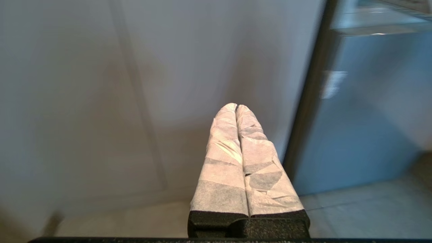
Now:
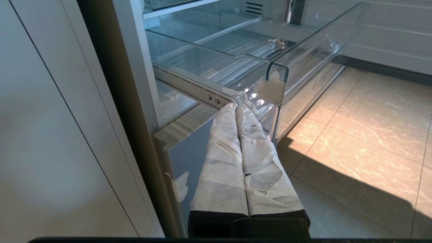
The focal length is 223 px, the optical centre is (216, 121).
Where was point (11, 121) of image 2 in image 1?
out of view
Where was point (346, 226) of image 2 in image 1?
[392, 202]
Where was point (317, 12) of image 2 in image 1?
out of view
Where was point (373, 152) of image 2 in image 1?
out of view
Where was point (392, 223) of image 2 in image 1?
out of view
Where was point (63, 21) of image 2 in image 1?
out of view
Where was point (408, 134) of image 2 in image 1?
out of view
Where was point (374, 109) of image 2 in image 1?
out of view
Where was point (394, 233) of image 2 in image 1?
out of view
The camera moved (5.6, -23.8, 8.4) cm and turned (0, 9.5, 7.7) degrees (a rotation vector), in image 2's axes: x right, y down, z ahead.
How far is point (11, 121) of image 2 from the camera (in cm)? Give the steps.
Same point in image 1: out of view, so can't triangulate
Depth ≈ 27.7 cm
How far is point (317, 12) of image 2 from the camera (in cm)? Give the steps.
Same point in image 1: out of view, so can't triangulate
Depth ≈ 63.1 cm
